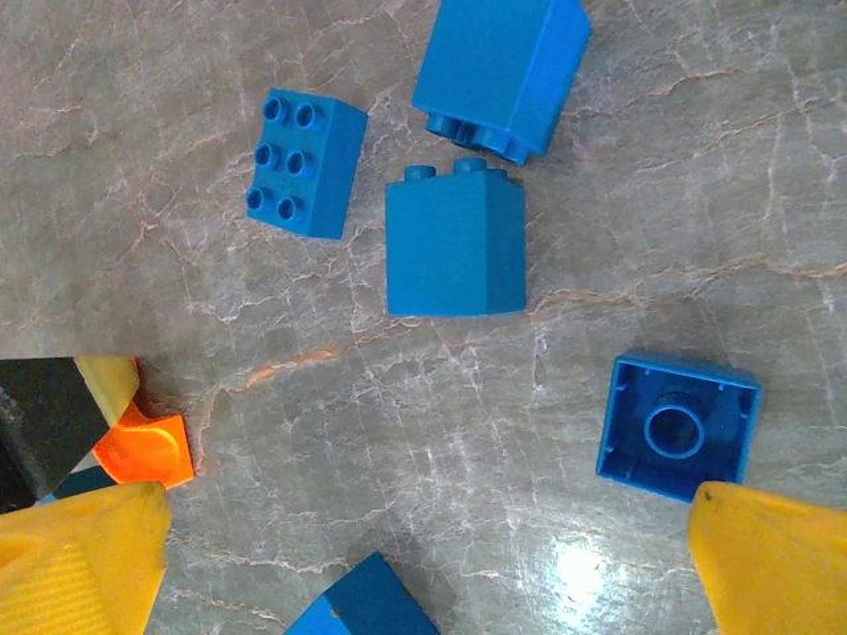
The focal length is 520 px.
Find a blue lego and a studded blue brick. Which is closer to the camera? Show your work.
Blue lego: at (500, 62), depth ≈ 13.0 cm
Studded blue brick: at (312, 132), depth ≈ 17.7 cm
Depths: 13.0 < 17.7
Closer: blue lego
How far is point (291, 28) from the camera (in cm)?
20.5
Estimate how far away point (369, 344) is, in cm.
19.5
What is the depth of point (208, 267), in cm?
23.8
